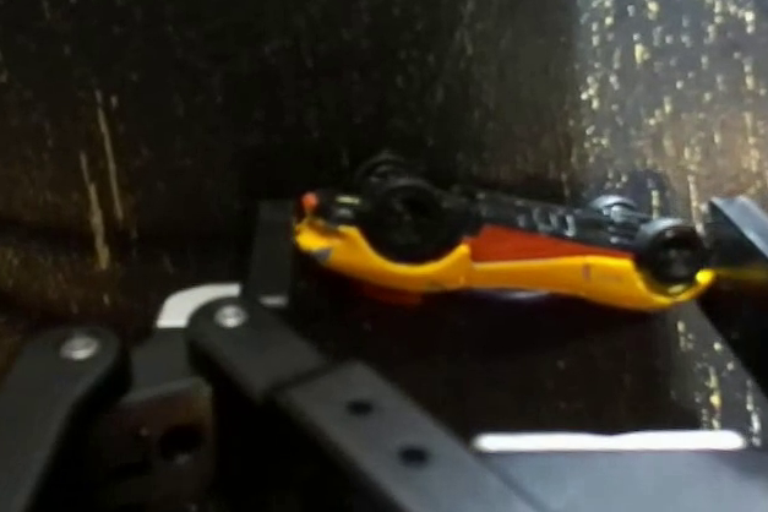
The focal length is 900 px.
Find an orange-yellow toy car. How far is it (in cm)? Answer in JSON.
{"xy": [419, 238], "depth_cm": 15.0}
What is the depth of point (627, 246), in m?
0.15
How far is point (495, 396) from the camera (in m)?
0.18
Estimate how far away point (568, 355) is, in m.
0.18
